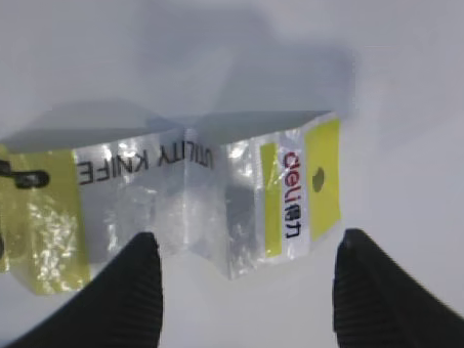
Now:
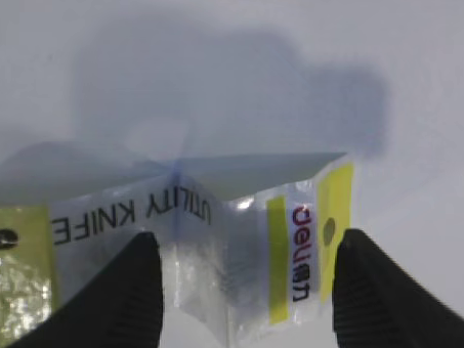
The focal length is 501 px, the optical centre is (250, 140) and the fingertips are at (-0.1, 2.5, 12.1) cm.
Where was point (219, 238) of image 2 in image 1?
[220, 183]
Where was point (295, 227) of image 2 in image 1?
[286, 171]
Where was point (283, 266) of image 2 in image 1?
[276, 206]
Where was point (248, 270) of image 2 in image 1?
[246, 212]
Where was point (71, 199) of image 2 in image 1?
[93, 146]
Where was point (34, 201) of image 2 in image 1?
[63, 146]
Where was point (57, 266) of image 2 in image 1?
[83, 203]
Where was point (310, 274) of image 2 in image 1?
[301, 214]
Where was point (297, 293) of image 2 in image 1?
[290, 230]
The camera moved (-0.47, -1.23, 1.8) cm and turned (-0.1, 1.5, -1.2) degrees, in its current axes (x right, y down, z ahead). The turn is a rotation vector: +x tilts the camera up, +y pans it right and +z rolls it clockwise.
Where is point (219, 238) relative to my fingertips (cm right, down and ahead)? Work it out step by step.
In image 1: (220, 183)
Lens distortion: small
Without the rotation = (220, 183) rotated by (0.1, -1.5, 1.2) degrees = (206, 181)
Disparity in y = 181 - 238 = -57 px
Pixels from centre = 181 - 140 = 41 px
Depth = (focal length * move down - pixels from centre * move ahead) / disparity = (501 * (-1.23) - 41 * 1.8) / (-57) = (-616.23 - 73.8) / (-57) = -690.03 / (-57) = 12.1 cm
Right of the camera = (x - centre x) * depth / focal length = (219 - 250) * 12.1 / 501 = -0.7 cm
Down from the camera = (y - centre y) * depth / focal length = (238 - 140) * 12.1 / 501 = 2.4 cm
From the fingertips = (right, down, depth) - fingertips = (-0.7, 2.4, 12.1) - (-0.1, 2.5, 12.1) = (-0.6, -0.1, 0.0) cm
Between the fingers? yes
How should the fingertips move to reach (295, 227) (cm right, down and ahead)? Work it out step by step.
In image 1: (286, 171)
Lens distortion: small
Without the rotation = (286, 171) rotated by (0.1, -1.5, 1.2) degrees = (272, 171)
Disparity in y = 171 - 227 = -56 px
Pixels from centre = 171 - 140 = 31 px
Depth = (focal length * move down - pixels from centre * move ahead) / disparity = (501 * (-1.23) - 31 * 1.8) / (-56) = (-616.23 - 55.8) / (-56) = -672.03 / (-56) = 12.0 cm
Right of the camera = (x - centre x) * depth / focal length = (295 - 250) * 12.0 / 501 = 1.1 cm
Down from the camera = (y - centre y) * depth / focal length = (227 - 140) * 12.0 / 501 = 2.1 cm
From the fingertips = (right, down, depth) - fingertips = (1.1, 2.1, 12.0) - (-0.1, 2.5, 12.1) = (1.2, -0.4, -0.1) cm
Between the fingers? yes
